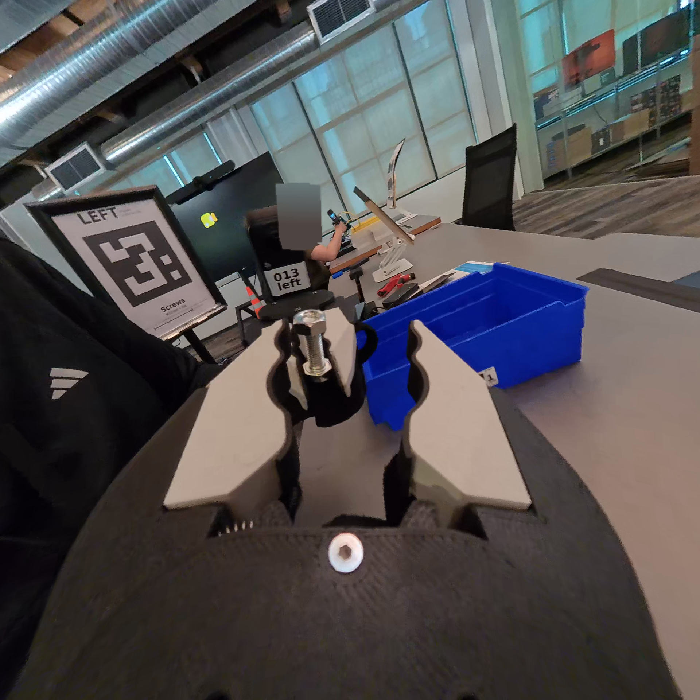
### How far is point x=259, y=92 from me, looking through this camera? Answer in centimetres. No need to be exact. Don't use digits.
four hundred four centimetres

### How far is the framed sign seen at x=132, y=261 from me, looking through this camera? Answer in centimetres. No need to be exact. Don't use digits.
sixty-four centimetres

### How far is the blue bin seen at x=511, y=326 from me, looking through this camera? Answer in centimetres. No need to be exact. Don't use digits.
thirty-four centimetres

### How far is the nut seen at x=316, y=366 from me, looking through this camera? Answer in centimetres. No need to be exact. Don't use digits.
seventeen centimetres

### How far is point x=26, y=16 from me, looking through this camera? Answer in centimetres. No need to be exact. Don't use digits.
one hundred eighty-nine centimetres

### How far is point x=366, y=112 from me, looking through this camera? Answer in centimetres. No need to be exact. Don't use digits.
four hundred twenty-nine centimetres

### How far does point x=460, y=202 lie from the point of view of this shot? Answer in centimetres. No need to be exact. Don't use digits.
four hundred seventy-four centimetres

